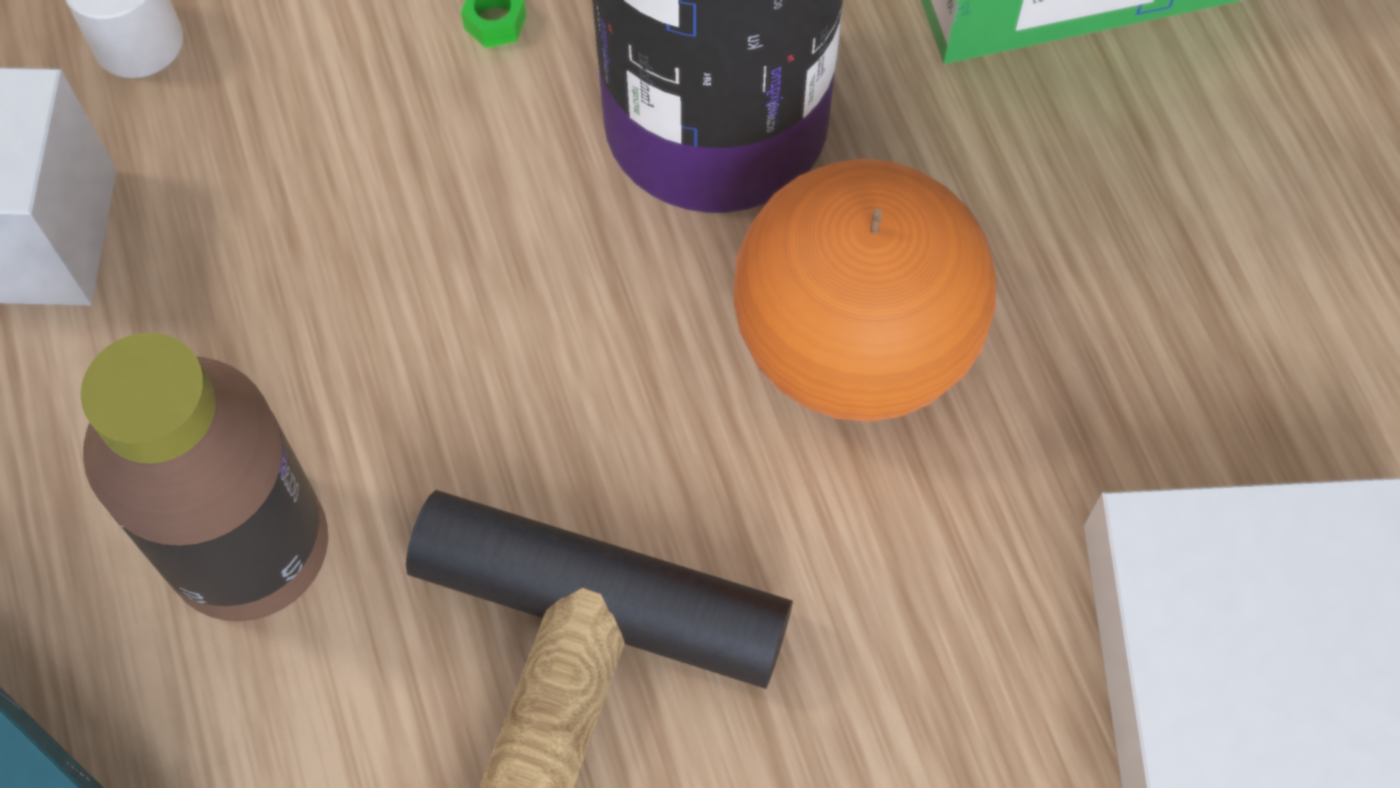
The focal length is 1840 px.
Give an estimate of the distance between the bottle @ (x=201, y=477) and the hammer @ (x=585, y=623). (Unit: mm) Approximately 116 mm.
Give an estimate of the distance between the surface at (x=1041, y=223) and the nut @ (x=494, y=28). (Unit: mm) Approximately 194 mm.
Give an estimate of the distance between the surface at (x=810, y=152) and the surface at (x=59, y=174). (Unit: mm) Approximately 234 mm.
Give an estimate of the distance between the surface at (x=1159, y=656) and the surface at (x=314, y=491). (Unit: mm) Approximately 255 mm.
